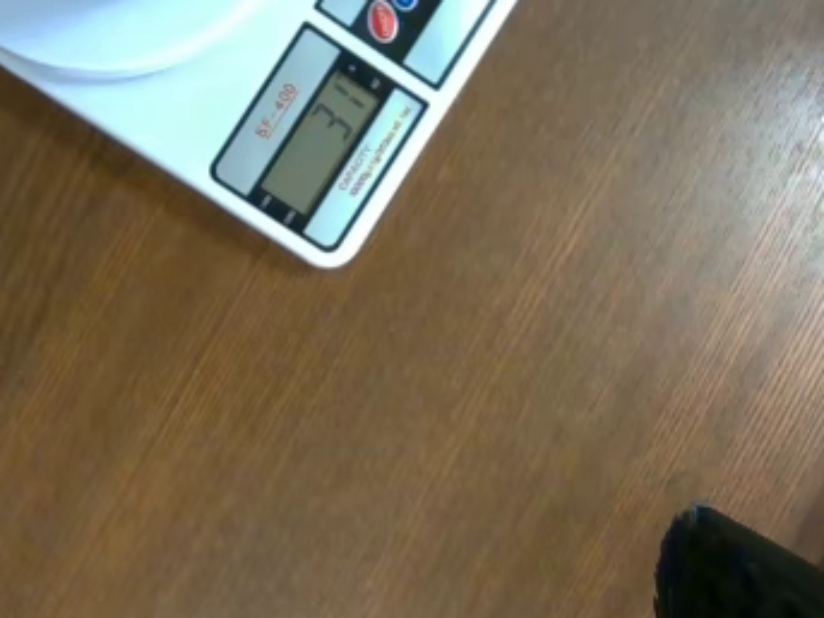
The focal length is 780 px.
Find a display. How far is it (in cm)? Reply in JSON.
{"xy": [337, 119], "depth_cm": 29.1}
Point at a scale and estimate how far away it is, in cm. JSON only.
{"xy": [272, 70], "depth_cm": 28.9}
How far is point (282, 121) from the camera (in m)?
0.289
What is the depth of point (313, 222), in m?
0.290
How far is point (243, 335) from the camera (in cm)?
30.6
